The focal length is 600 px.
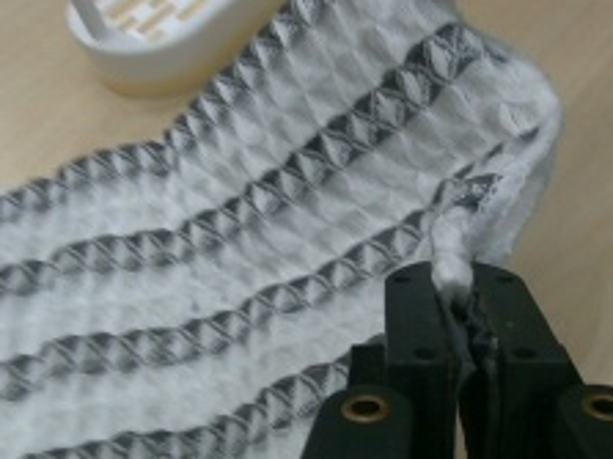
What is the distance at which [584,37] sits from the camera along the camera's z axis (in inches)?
10.36

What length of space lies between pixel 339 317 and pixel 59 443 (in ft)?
0.301

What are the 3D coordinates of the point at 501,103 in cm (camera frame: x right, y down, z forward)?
(4.8, -3.1, 14.3)

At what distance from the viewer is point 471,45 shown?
0.146 m

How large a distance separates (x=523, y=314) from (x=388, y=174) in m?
0.093

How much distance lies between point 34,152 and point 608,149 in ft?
0.766

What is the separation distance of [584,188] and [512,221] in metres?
0.114

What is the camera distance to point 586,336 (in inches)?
7.23

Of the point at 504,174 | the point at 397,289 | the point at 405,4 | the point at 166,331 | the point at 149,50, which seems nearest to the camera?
the point at 397,289

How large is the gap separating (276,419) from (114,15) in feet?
0.674

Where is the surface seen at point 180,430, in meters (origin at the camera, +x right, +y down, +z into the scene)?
(-0.037, 0.060, 0.183)

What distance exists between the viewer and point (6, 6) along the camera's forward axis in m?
0.329

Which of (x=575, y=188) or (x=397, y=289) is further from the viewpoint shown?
(x=575, y=188)

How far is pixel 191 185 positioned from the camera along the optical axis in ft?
0.739

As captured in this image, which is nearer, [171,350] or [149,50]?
[171,350]

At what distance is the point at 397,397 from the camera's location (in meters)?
0.069

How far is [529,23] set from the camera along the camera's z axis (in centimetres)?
27.3

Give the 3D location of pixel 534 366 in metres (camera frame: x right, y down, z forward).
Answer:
(0.029, 0.017, 0.071)

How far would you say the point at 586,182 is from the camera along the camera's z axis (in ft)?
0.714

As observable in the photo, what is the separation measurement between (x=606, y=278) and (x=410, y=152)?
89mm

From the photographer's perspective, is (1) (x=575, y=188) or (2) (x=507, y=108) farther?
(1) (x=575, y=188)

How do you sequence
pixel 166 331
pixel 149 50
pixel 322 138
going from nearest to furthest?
pixel 322 138 < pixel 166 331 < pixel 149 50

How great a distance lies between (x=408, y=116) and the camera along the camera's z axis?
6.41 inches
